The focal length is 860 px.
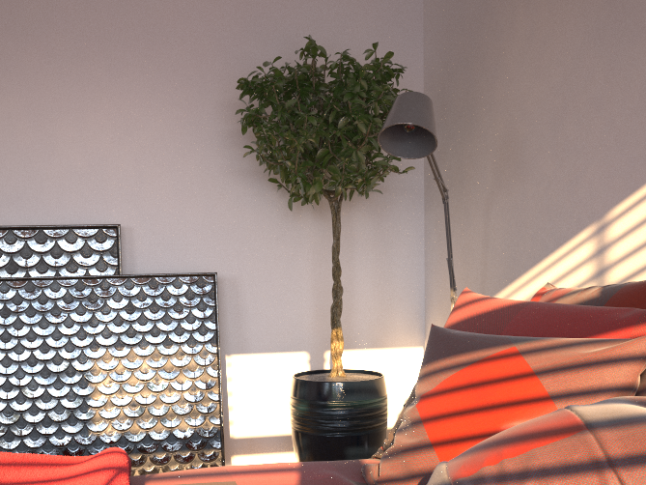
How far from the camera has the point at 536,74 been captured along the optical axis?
328 centimetres

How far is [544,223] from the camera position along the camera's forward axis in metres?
3.21

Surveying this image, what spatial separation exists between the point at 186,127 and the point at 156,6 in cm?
56

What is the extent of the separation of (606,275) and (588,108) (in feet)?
1.84

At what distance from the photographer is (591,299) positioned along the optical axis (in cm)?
242

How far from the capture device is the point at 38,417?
3.58 metres

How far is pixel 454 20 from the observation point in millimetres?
3986

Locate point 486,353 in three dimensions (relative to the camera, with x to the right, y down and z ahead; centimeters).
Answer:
(39, 27, 209)

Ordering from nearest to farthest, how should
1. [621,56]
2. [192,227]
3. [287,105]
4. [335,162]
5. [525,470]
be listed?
[525,470] → [621,56] → [287,105] → [335,162] → [192,227]

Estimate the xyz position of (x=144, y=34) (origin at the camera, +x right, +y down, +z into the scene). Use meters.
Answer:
(-0.82, -0.95, 3.98)

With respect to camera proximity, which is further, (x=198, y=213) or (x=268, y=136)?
(x=198, y=213)

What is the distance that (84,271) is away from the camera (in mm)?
3793

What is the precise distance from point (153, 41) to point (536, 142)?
1.81 m

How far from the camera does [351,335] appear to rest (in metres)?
4.21

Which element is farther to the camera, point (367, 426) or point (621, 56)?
point (367, 426)

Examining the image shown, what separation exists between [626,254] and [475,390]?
997 mm

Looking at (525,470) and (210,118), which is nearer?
(525,470)

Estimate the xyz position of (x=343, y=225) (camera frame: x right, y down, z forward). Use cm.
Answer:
(10, -8, 421)

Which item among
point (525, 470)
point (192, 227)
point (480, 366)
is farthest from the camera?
point (192, 227)

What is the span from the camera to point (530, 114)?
10.9 feet

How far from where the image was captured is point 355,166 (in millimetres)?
3632

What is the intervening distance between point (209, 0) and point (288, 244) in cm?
119

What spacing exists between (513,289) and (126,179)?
1.80 m
